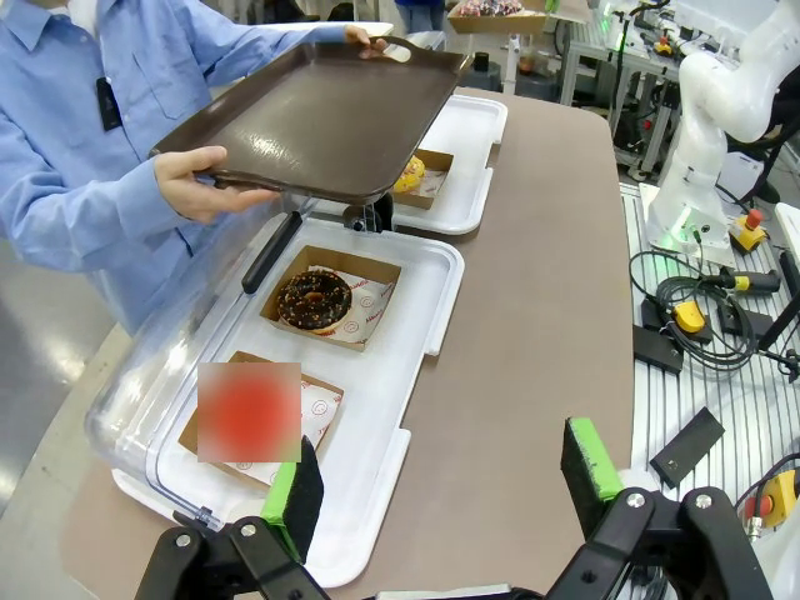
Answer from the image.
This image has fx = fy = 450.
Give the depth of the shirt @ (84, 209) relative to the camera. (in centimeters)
The depth is 37.3 centimeters.
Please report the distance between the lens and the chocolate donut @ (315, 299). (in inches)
Its depth is about 21.5 inches.
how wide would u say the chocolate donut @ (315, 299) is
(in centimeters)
Best guess: 9.1 centimeters.
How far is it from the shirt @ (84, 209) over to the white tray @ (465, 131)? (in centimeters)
approx 69.6 centimeters
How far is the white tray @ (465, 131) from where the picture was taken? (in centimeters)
Depth: 84.5 centimeters.
